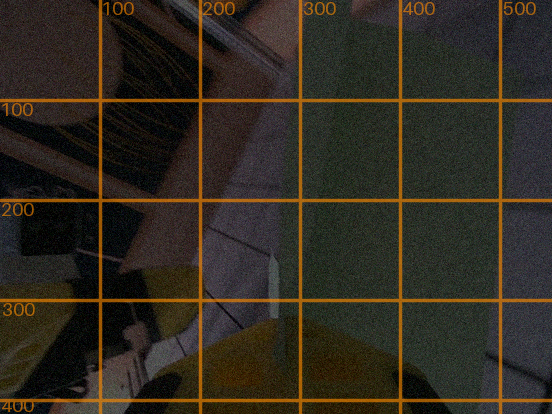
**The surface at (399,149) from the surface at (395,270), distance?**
5.3 centimeters

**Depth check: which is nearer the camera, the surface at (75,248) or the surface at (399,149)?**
The surface at (399,149)

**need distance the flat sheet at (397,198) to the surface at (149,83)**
68.9 centimeters

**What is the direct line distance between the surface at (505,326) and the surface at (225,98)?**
70.5 centimeters

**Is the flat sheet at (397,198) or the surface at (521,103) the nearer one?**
The flat sheet at (397,198)

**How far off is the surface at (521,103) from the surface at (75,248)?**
35.3 centimeters

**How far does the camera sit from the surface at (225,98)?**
77.6 centimeters

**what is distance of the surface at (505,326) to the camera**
20.5 centimeters

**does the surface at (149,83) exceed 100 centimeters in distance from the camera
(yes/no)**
No

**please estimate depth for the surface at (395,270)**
14.7 centimeters

